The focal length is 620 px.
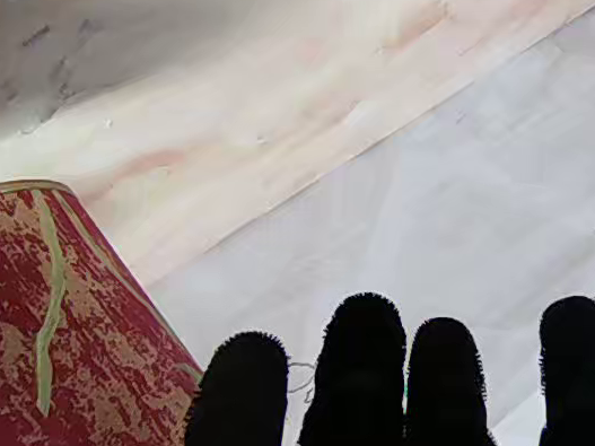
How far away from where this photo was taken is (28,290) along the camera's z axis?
7.29 inches

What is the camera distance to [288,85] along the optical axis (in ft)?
0.884

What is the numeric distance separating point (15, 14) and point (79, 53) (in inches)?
0.98

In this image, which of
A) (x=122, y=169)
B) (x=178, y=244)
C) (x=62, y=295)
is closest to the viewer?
(x=62, y=295)

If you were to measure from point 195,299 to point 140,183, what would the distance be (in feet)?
0.734

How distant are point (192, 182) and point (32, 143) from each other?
0.126 metres

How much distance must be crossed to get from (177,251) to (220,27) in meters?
0.251

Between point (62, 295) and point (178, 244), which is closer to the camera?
point (62, 295)

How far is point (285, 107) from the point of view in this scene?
0.293 metres

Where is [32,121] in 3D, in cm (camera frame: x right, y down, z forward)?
(-6.7, -2.6, 17.7)

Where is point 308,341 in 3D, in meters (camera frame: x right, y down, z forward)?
(0.011, 0.090, 0.469)

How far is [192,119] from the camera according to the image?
9.49 inches

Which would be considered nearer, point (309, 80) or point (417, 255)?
point (309, 80)

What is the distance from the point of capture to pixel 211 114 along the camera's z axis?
24.9 cm

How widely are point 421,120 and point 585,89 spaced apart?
0.671 feet

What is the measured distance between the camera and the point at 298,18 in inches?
8.46

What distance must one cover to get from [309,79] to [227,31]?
0.089 metres

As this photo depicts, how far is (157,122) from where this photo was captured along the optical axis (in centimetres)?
22.6

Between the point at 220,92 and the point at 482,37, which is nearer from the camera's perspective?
the point at 220,92

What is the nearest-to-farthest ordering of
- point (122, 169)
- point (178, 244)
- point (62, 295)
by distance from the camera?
point (62, 295) < point (122, 169) < point (178, 244)

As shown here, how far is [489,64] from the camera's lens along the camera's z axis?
1.612 feet

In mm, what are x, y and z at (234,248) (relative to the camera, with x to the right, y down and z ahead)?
(-45, 20, 489)

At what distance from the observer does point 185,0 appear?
0.547 ft
